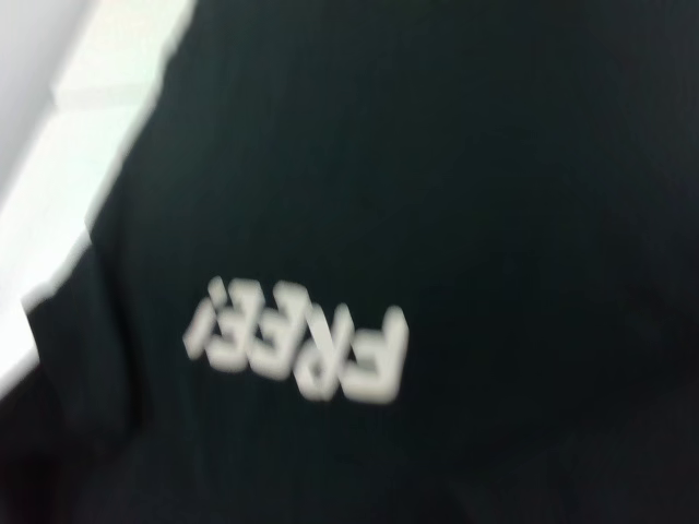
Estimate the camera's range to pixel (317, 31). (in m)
0.496m
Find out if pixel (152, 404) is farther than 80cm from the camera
no
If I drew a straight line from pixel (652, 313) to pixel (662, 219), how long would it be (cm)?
4.4cm
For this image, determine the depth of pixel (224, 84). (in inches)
21.2in
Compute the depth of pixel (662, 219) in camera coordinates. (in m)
0.297m
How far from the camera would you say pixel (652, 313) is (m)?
0.284m
